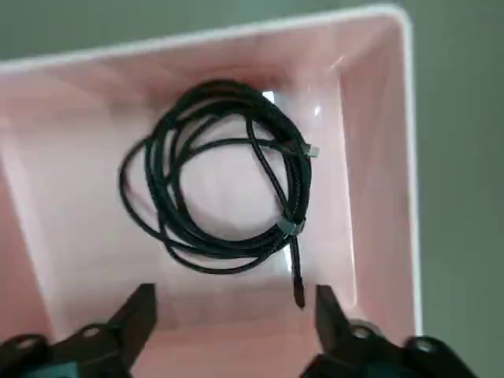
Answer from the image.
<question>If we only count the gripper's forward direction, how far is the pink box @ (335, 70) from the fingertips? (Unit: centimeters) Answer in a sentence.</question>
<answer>The gripper's remaining advance to be level with the pink box @ (335, 70) is 10.4 cm.</answer>
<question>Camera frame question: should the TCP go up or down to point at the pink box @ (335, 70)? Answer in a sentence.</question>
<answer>For the fingers to point right at the pink box @ (335, 70), the wrist-cam view says move up.</answer>
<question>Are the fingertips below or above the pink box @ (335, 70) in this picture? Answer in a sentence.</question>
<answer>In the picture, the fingertips are below the pink box @ (335, 70).</answer>
